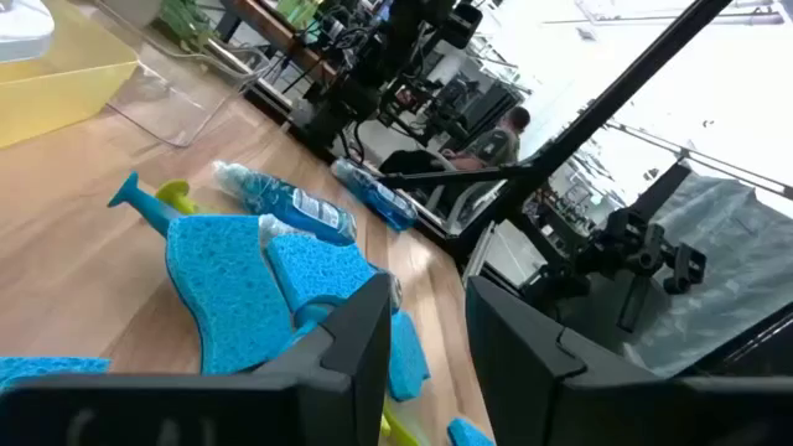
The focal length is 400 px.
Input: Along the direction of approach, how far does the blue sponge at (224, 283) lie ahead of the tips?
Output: 13.6 cm
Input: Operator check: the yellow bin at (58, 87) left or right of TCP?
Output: Left
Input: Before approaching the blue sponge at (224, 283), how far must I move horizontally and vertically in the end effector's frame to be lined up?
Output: 12.5 cm left, then 6.9 cm down
